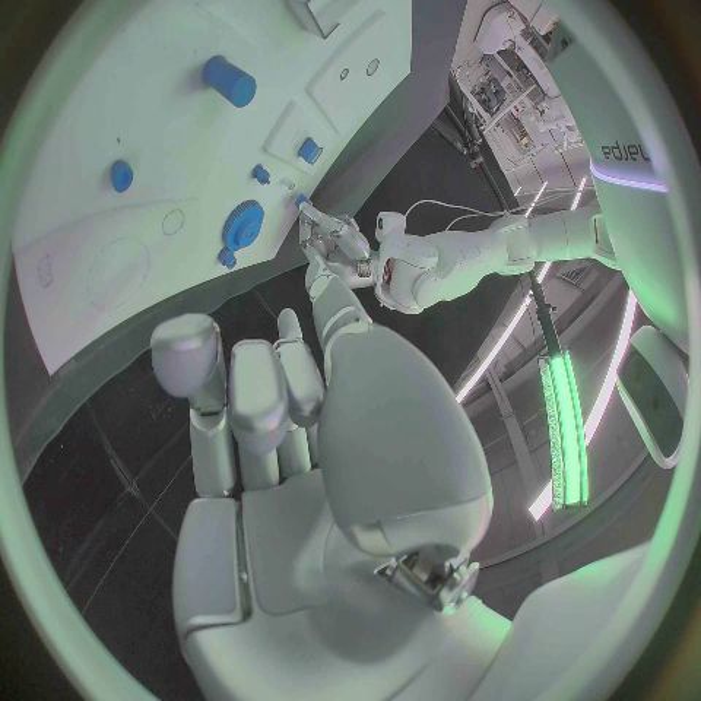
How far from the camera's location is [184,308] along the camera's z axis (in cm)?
22.8

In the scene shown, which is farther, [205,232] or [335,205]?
[335,205]

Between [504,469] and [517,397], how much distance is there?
81.7cm

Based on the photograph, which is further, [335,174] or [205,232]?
[335,174]

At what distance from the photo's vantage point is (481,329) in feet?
3.760

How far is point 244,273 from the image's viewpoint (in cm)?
33.2

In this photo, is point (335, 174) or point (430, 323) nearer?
point (335, 174)

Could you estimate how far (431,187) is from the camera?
720 millimetres

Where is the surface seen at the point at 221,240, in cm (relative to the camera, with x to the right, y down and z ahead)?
(-15.6, -11.2, 20.8)

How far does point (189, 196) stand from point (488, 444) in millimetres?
3173

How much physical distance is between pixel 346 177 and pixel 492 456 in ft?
10.185

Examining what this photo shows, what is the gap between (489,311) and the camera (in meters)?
1.123

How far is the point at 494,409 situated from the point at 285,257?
2.989 metres

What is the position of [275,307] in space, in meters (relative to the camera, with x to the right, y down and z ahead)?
(-0.341, -0.171, 0.941)

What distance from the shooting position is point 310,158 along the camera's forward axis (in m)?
0.203

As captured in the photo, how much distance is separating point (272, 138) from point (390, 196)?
728 millimetres

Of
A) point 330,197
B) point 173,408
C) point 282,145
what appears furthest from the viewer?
point 173,408

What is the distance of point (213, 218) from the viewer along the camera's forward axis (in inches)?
6.71

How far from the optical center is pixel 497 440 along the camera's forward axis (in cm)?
208.6

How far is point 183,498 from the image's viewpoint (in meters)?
0.457

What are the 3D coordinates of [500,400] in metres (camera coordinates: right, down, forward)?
(1.997, 0.519, 2.018)

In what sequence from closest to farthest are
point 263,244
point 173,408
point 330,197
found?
point 263,244
point 330,197
point 173,408

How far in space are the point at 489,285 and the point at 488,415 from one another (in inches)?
76.57
